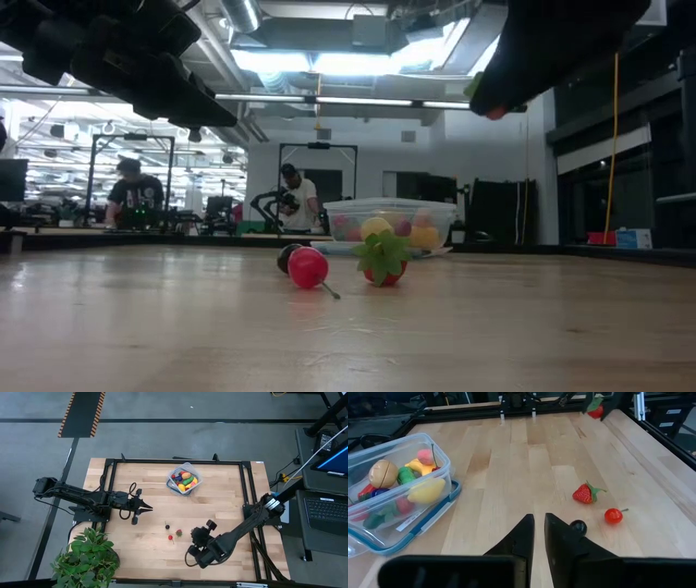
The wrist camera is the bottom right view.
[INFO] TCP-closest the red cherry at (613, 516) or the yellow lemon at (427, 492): The red cherry
